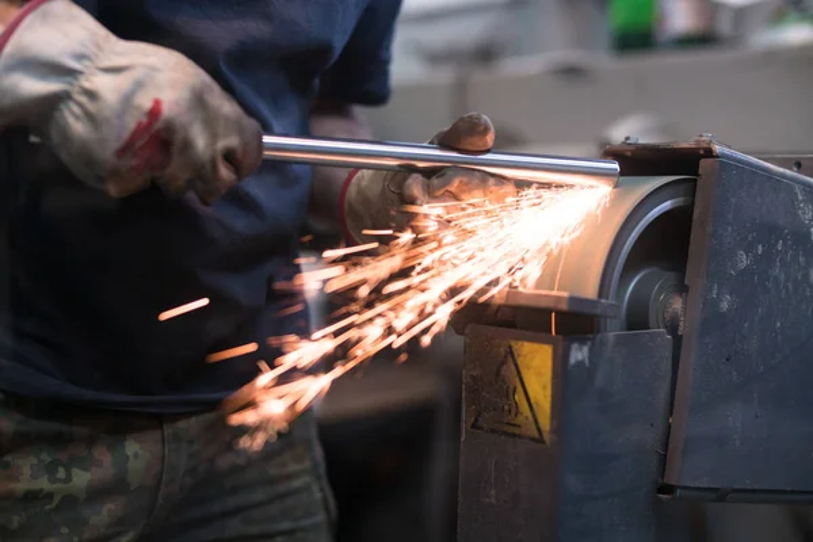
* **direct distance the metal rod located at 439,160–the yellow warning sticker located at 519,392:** 0.8 feet
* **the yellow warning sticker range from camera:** 4.1 feet
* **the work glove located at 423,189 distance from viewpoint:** 4.6 feet
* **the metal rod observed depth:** 4.4 feet
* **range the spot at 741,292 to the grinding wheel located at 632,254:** 0.4 feet
